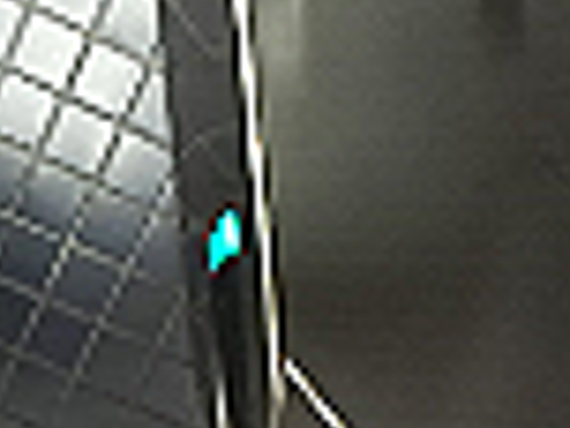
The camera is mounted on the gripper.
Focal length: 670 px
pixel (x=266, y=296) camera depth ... 25 centimeters
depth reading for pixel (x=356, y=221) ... 26 centimeters
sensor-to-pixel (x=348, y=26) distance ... 26 centimeters
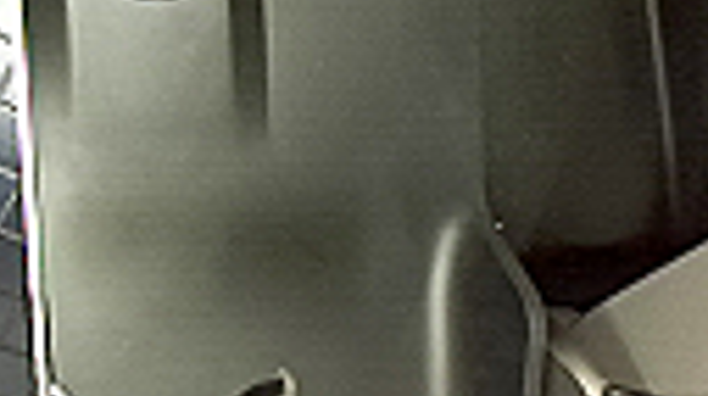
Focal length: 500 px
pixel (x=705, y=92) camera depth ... 36 centimeters
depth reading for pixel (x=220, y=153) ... 23 centimeters
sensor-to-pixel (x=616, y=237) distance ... 37 centimeters
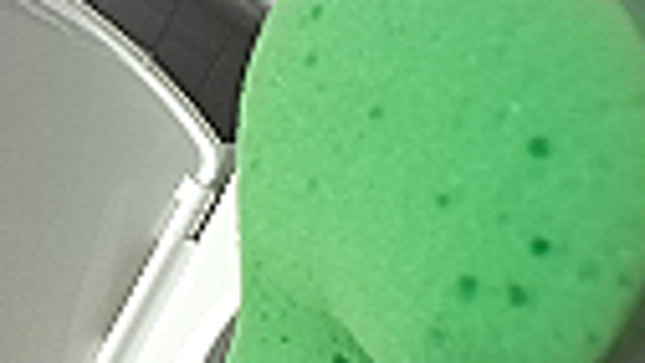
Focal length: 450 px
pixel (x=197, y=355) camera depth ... 33 centimeters
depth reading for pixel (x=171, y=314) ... 35 centimeters
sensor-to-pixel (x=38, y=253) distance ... 33 centimeters
